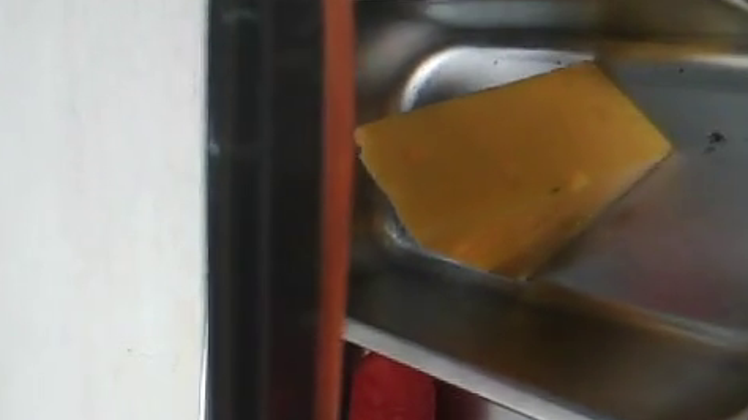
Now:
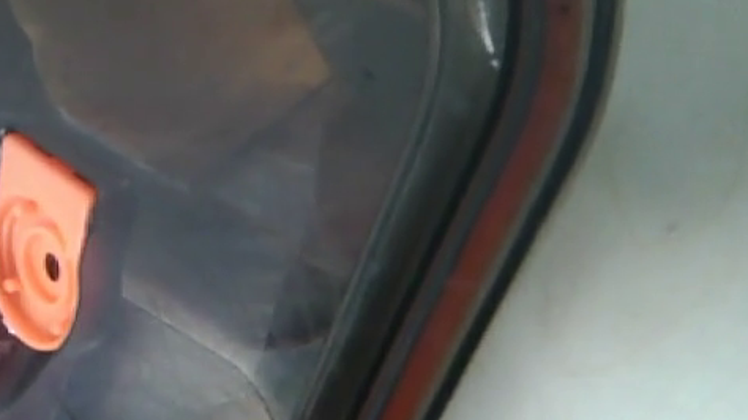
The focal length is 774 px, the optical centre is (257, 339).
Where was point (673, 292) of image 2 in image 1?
out of view
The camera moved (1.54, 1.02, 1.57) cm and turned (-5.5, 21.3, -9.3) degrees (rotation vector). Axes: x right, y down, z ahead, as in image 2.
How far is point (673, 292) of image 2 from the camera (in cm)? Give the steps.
Match in image 1: out of view, so can't triangulate
Estimated depth: about 15.7 cm
